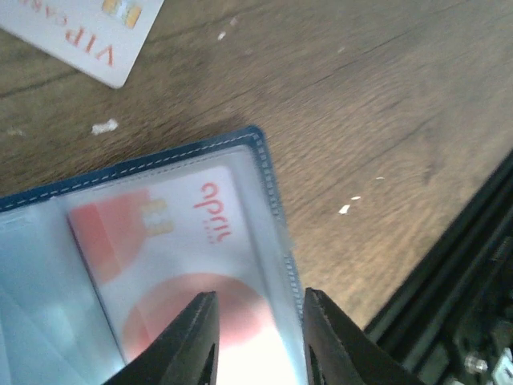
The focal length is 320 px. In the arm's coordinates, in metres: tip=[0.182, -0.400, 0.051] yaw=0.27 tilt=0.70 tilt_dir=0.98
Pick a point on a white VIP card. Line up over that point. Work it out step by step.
White VIP card: pixel (94, 35)
Where the gripper would land: (235, 295)
Gap right in the picture ≈ -0.041 m
Gap up in the picture ≈ 0.090 m
Picture right, in the arm's axes = (cos(yaw), sin(yaw)) = (cos(0.27), sin(0.27)) = (0.964, 0.267)
Picture up, in the arm's axes = (-sin(yaw), cos(yaw)) = (-0.267, 0.964)
Move = gap right × picture right + gap up × picture up = -0.041 × (0.964, 0.267) + 0.090 × (-0.267, 0.964) = (-0.064, 0.076) m
Target = tip + move = (0.182, -0.400) + (-0.064, 0.076) = (0.118, -0.324) m
Length of the move = √((-0.064)² + 0.076²) = 0.099 m
Lined up already (within 0.02 m)? 0.099 ≥ 0.02, so no
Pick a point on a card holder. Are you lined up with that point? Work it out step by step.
Card holder: pixel (109, 249)
Where the gripper would land: (235, 295)
Gap right in the picture ≈ -0.038 m
Gap up in the picture ≈ 0.019 m
Picture right, in the arm's axes = (cos(yaw), sin(yaw)) = (cos(0.27), sin(0.27)) = (0.964, 0.267)
Picture up, in the arm's axes = (-sin(yaw), cos(yaw)) = (-0.267, 0.964)
Move = gap right × picture right + gap up × picture up = -0.038 × (0.964, 0.267) + 0.019 × (-0.267, 0.964) = (-0.042, 0.008) m
Target = tip + move = (0.182, -0.400) + (-0.042, 0.008) = (0.140, -0.392) m
Length of the move = √((-0.042)² + 0.008²) = 0.043 m
Lined up (within 0.02 m)? 0.043 ≥ 0.02, so no
